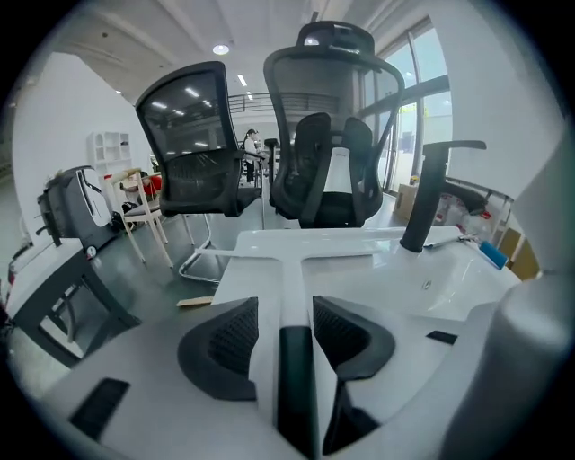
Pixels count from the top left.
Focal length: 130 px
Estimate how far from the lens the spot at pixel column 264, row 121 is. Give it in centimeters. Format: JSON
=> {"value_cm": 322.3}
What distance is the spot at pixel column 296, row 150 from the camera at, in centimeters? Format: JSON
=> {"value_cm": 47.9}
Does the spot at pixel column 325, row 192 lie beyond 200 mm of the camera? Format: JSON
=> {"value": true}
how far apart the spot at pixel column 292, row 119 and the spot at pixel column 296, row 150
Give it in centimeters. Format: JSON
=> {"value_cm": 11.6}
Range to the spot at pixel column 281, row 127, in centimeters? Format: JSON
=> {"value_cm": 43.1}
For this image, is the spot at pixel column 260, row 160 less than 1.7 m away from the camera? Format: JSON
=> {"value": true}
